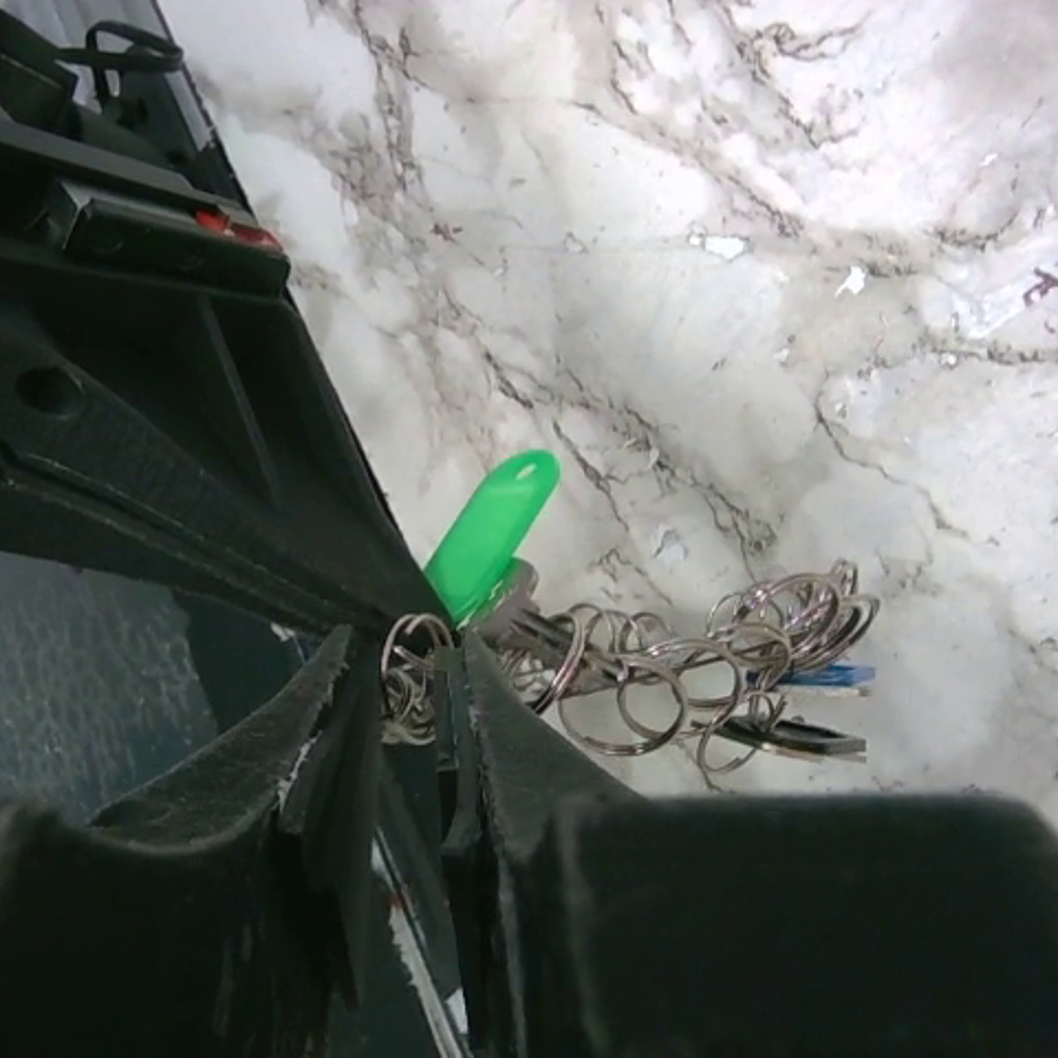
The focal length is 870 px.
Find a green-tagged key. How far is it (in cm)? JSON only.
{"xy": [470, 563], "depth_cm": 17.2}
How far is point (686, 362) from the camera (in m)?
0.276
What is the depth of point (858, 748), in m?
0.224
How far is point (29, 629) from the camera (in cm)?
48.2
